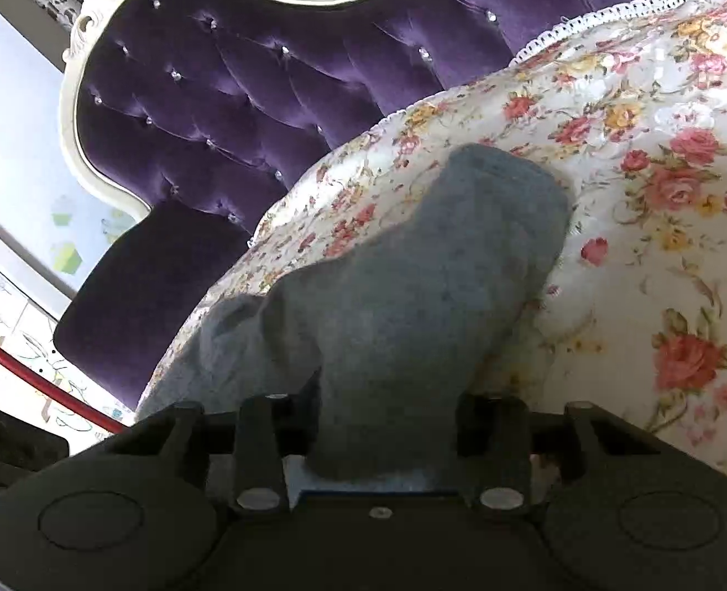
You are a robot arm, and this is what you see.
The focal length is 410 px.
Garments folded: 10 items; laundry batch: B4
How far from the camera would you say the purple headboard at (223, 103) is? 51.8 cm
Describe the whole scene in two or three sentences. A gripper is holding a piece of grey cloth over a bed with a white bedspread patterned with red, pink and yellow flowers. Behind it is a purple tufted headboard with shiny buttons and a cream-coloured frame. The view is tilted, and part of a pale wall shows on the left.
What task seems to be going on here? Handling a grey cloth item on a bed
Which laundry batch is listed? The laundry batch listed is B4.
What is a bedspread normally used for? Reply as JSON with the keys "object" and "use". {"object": "bedspread", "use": "covering a bed"}
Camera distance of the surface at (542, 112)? 22.0 cm
